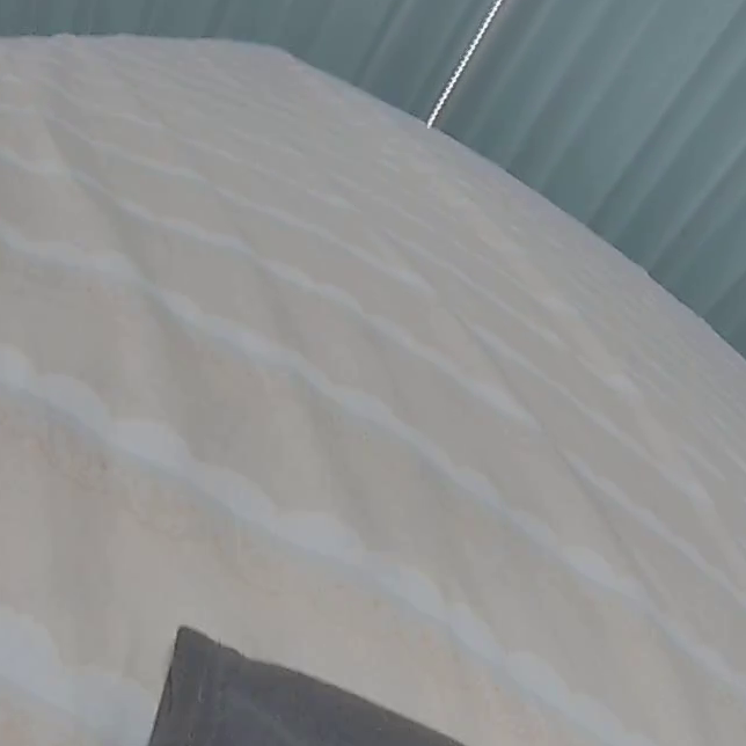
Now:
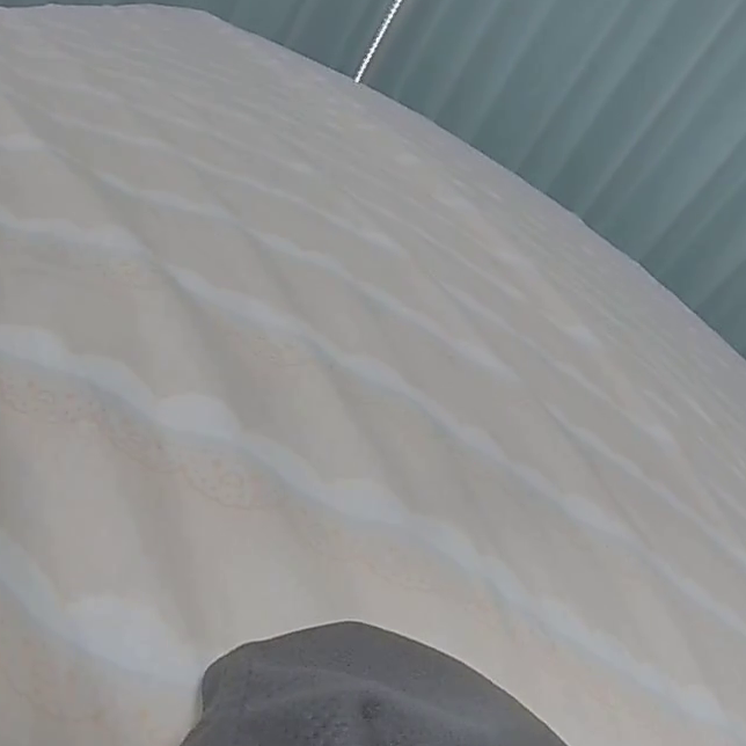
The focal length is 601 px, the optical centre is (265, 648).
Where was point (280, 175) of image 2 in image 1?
[311, 209]
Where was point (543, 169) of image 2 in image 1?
[613, 222]
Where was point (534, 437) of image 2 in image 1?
[540, 483]
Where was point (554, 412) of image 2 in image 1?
[569, 460]
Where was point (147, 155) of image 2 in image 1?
[174, 185]
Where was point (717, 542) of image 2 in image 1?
[745, 609]
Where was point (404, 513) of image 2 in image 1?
[362, 551]
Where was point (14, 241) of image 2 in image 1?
[12, 262]
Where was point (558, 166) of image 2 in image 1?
[629, 219]
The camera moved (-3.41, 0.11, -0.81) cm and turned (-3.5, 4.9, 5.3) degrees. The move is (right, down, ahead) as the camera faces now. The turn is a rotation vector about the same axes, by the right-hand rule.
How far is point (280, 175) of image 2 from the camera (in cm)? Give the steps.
In image 1: (311, 209)
Lens distortion: too large to triangulate
Estimated depth ≈ 31.4 cm
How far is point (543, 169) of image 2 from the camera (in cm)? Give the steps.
In image 1: (613, 222)
Lens distortion: too large to triangulate
Estimated depth ≈ 103.9 cm
